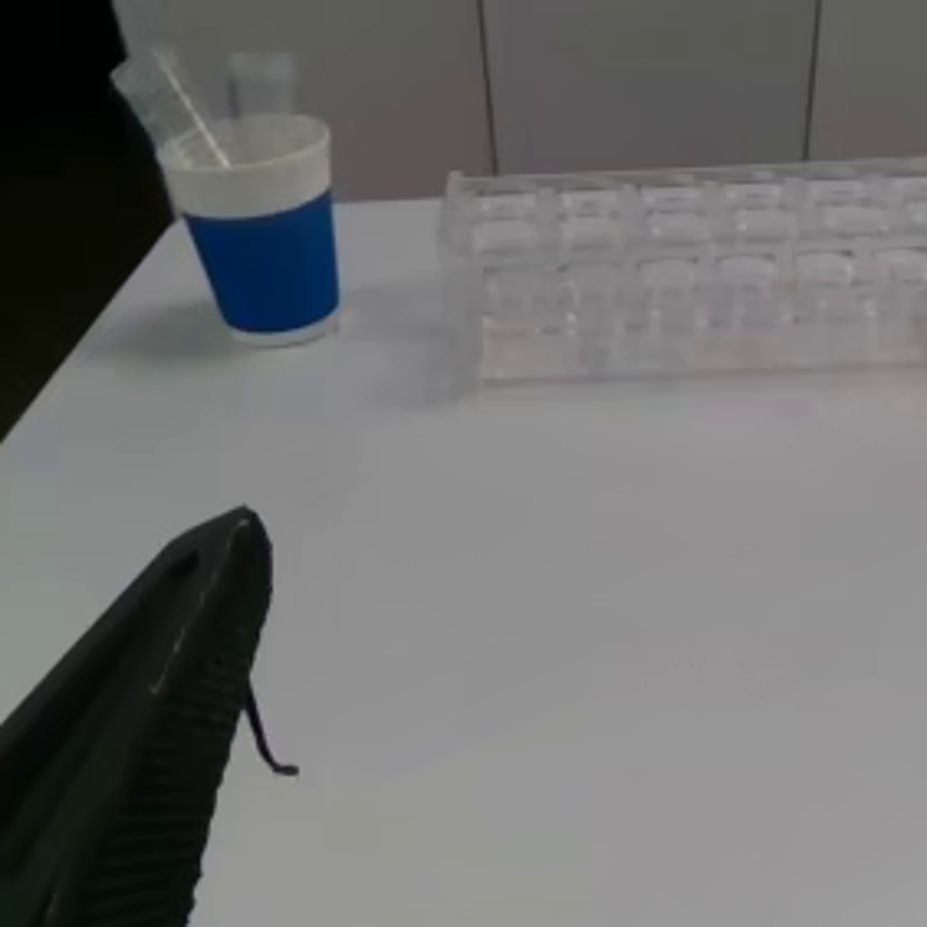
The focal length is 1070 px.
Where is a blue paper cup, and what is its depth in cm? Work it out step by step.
Location: (254, 202)
Edge pixels: (243, 120), (257, 343)
Size in pixels = sqrt((257 - 243)^2 + (343 - 120)^2) = 223 px
Actual size: about 10.4 cm
Depth = focal length * actual size / size in pixels = 1070 * 10.4 / 223 = 49.9 cm
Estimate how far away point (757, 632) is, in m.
0.355
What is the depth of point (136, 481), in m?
0.439
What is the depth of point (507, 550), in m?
0.393
